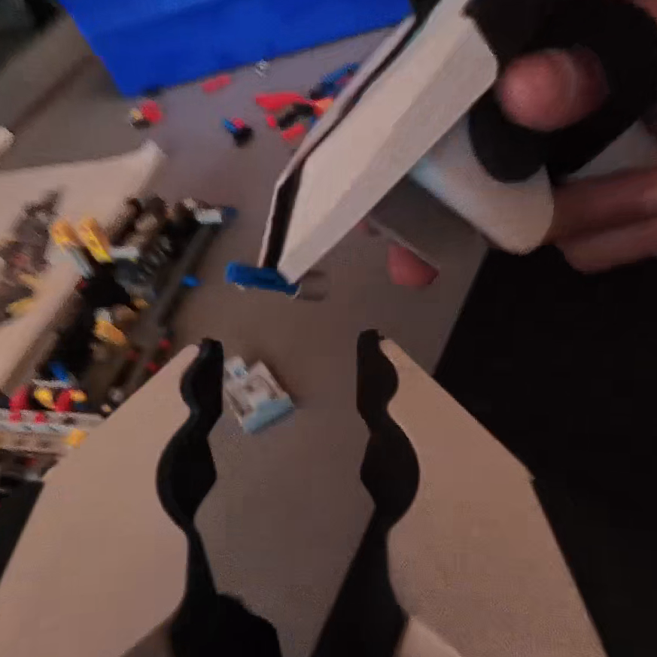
sensor-to-pale grey panel seen at (258, 393) distance = 0.27 m
camera depth of the blue bin seen at (247, 10) = 0.51 m
the table seen at (344, 479)-point (480, 582) closer to camera = point (480, 582)
farther item, point (617, 456) vs point (41, 627) = point (617, 456)
point (28, 556) observed depth = 0.08 m
camera range to point (65, 98) = 0.63 m
direct distance the pale grey panel seen at (258, 393)–the blue bin seen at (247, 10) = 0.37 m
